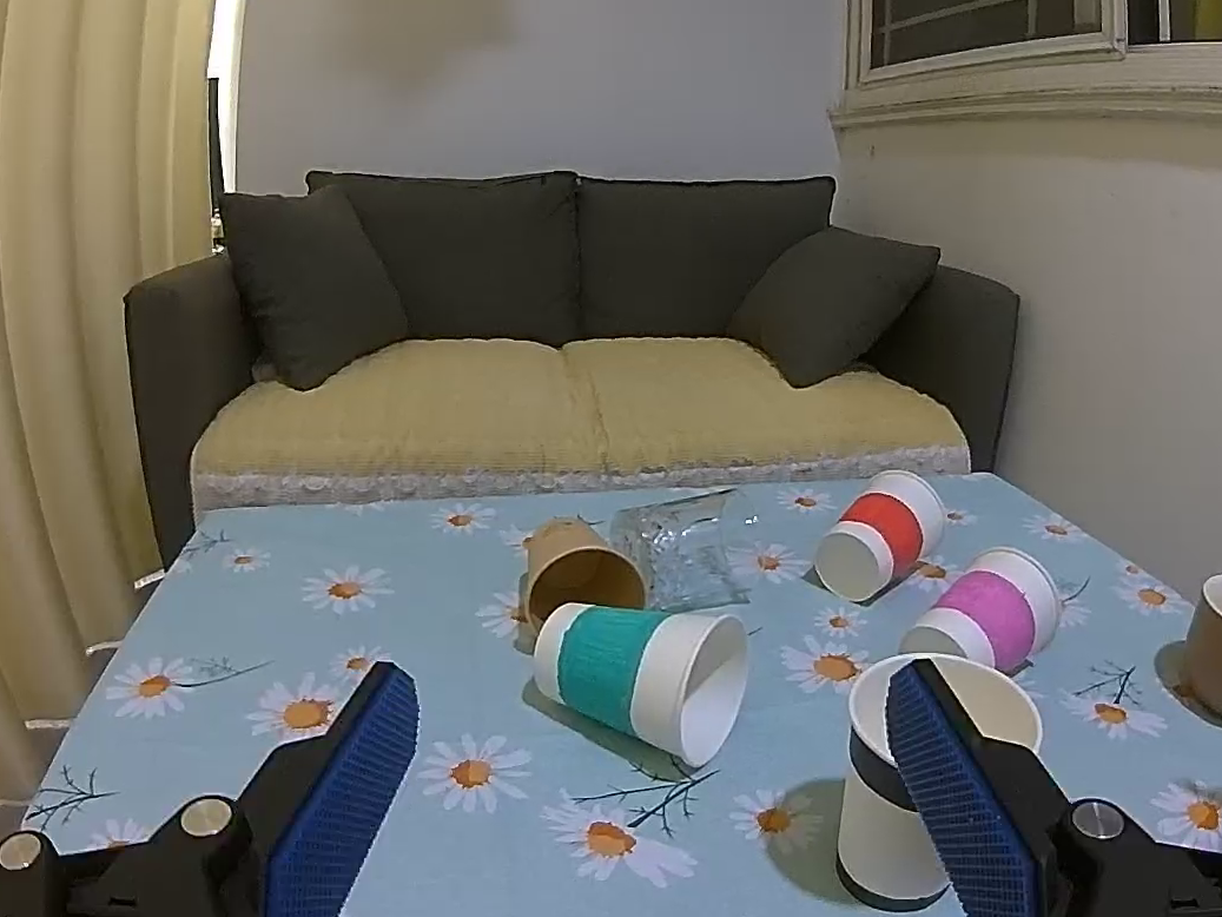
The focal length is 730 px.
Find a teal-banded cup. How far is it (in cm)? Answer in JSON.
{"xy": [662, 680], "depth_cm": 31.6}
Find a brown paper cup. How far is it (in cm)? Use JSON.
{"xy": [570, 563], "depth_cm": 41.5}
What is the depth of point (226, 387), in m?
0.910
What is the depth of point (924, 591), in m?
0.506
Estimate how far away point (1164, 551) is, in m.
0.790
